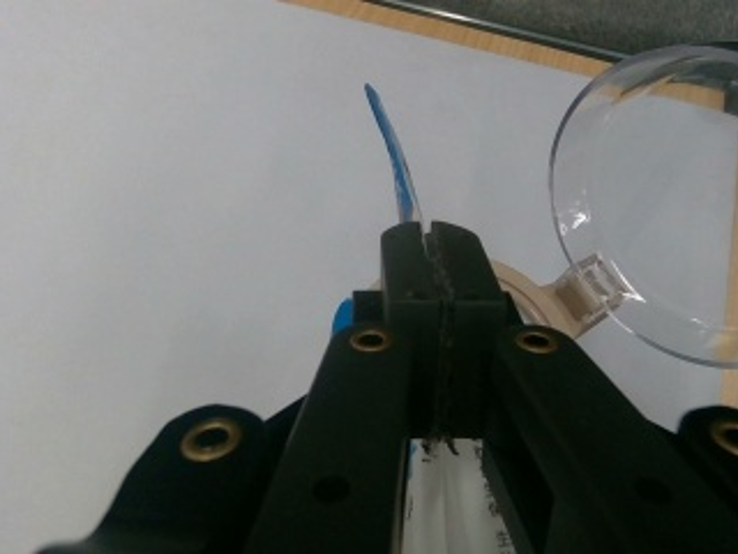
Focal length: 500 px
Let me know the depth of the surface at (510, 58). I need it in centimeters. 32.7 cm
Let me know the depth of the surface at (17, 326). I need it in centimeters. 27.2 cm
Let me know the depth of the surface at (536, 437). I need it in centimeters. 6.4 cm
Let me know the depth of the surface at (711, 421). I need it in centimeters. 6.4 cm
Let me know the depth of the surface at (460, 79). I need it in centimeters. 32.1 cm
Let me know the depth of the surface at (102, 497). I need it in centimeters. 23.9 cm
